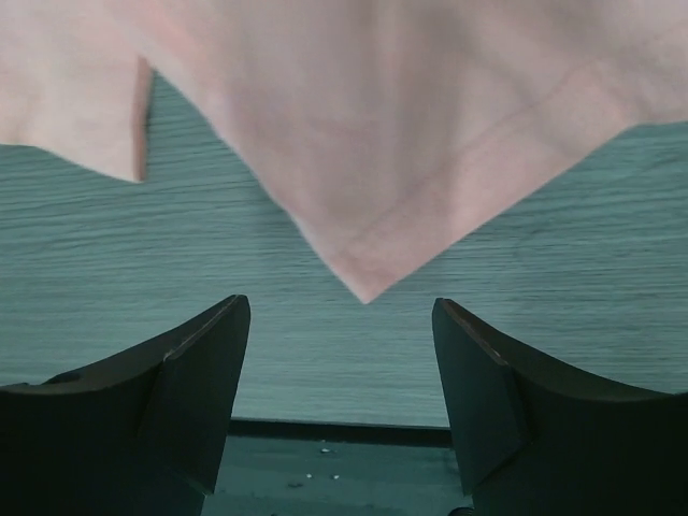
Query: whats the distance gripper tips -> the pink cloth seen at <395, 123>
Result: roughly 0.070m
